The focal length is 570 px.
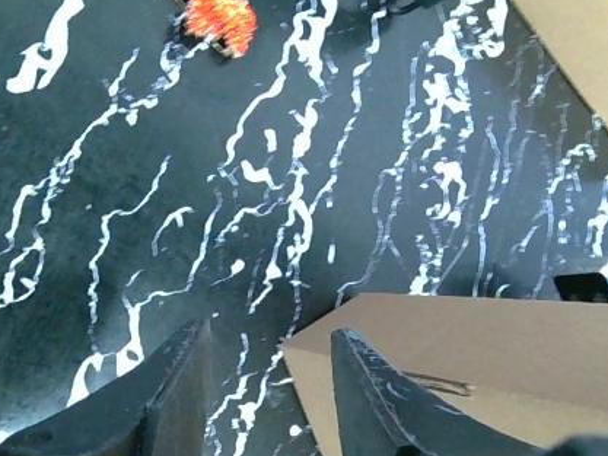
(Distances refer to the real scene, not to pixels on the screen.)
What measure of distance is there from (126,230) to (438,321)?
14.2cm

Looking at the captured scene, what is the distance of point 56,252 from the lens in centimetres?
22.6

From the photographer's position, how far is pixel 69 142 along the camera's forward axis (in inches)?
9.18

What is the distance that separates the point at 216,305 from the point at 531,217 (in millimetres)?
271

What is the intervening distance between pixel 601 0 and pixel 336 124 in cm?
23.4

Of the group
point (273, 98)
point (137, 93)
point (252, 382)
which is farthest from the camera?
point (273, 98)

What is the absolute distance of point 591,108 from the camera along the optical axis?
1.624 ft

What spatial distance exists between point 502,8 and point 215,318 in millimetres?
322

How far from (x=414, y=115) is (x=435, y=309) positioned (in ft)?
0.477

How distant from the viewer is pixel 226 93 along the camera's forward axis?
281 mm

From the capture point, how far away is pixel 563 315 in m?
0.220

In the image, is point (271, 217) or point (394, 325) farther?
point (271, 217)

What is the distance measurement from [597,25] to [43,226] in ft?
1.332

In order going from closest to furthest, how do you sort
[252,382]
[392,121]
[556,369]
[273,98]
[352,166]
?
[556,369] < [252,382] < [273,98] < [352,166] < [392,121]

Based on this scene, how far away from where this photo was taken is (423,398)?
95 mm

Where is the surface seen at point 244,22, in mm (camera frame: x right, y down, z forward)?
(-29, -100, 283)

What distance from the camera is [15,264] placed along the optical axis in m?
0.216

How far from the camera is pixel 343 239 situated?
318 millimetres

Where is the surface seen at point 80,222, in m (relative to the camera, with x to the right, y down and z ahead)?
(-0.093, -0.002, 0.232)

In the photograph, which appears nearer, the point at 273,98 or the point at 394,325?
the point at 394,325

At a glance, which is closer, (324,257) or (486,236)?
(324,257)

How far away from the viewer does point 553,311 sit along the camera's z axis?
226 mm

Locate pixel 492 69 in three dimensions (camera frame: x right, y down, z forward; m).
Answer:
(0.133, -0.112, 0.415)
